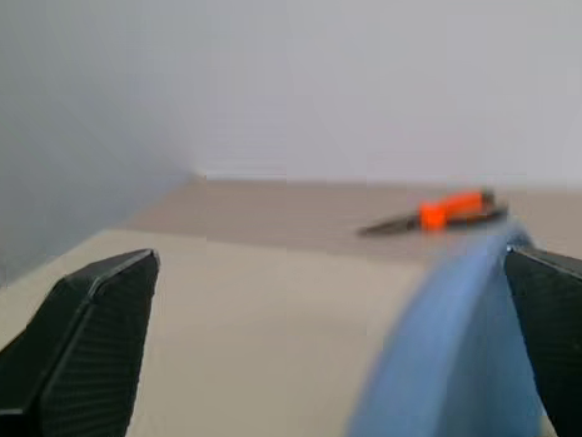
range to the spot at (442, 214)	54.6 cm.
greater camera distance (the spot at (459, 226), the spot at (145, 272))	The spot at (459, 226).
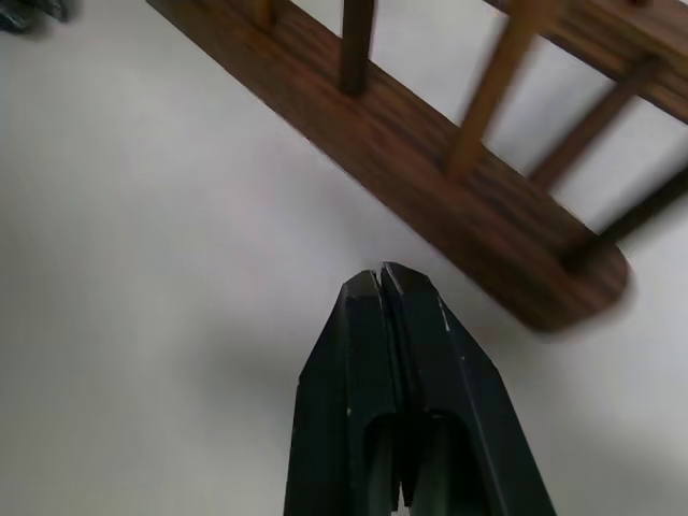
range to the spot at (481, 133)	9.7 cm.
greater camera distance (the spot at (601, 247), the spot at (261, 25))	The spot at (261, 25).
